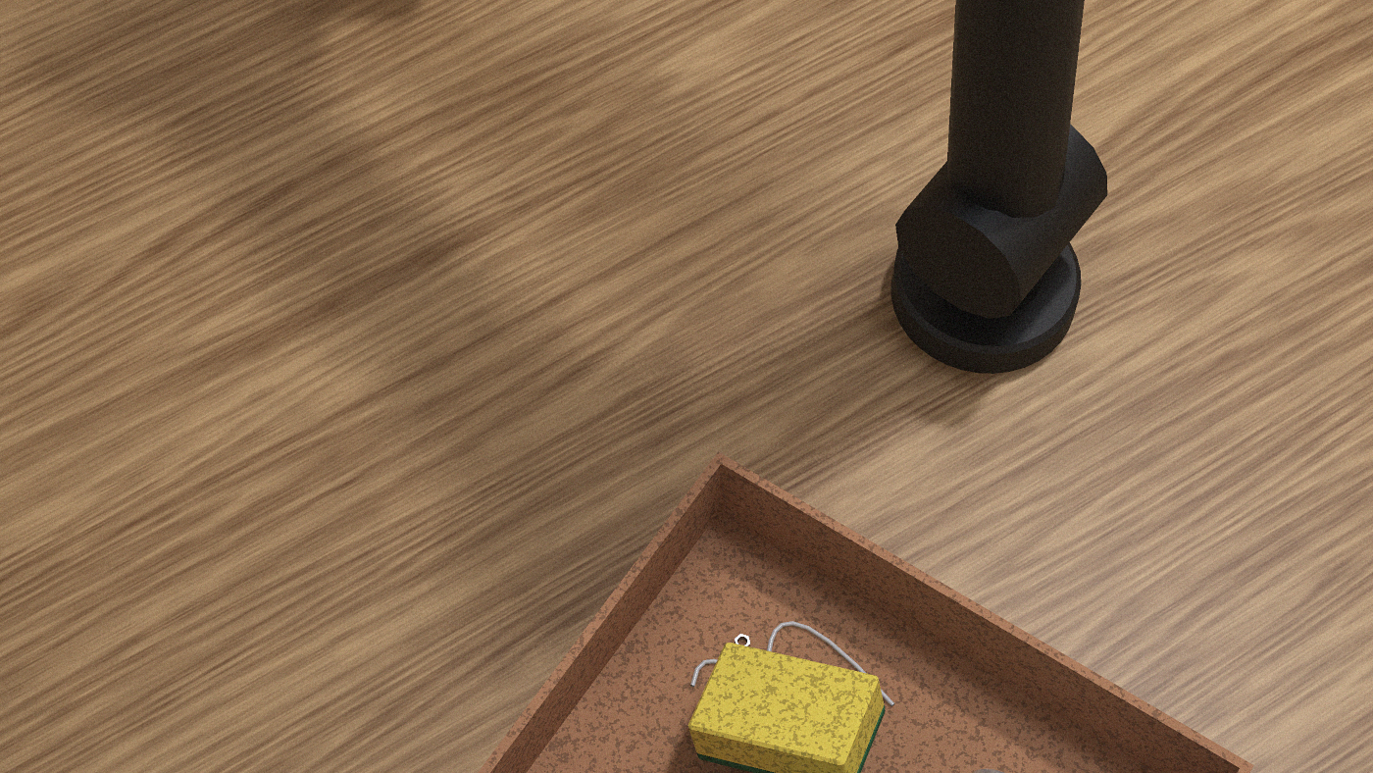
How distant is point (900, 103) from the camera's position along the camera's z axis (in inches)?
76.54

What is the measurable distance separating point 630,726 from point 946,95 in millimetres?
571

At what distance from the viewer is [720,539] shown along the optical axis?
5.746 ft

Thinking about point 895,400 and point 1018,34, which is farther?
point 895,400

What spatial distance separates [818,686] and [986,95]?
1.270 ft

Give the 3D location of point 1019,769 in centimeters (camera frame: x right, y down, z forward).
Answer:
(21.8, 25.0, 167.1)

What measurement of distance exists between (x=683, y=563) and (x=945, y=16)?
0.52 metres

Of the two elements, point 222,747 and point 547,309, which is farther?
point 547,309

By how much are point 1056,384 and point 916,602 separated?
228 millimetres

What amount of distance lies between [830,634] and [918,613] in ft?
0.21

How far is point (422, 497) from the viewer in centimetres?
176.6

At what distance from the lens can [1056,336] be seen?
1815mm

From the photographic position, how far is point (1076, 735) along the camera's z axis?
1684mm

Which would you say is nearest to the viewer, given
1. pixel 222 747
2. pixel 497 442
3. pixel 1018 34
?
pixel 1018 34

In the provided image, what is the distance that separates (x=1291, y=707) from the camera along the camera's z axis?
1700 millimetres

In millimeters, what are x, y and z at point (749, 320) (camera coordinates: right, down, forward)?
(46, -48, 1844)

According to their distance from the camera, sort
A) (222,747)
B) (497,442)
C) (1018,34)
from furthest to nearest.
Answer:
1. (497,442)
2. (222,747)
3. (1018,34)

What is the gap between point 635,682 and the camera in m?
1.70

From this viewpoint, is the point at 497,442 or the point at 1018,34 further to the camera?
the point at 497,442

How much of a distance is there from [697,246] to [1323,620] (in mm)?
518

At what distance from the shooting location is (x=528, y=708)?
5.276 ft

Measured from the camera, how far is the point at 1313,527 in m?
1.77

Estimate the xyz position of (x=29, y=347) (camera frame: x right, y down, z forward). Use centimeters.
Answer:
(-46.8, -2.8, 182.1)
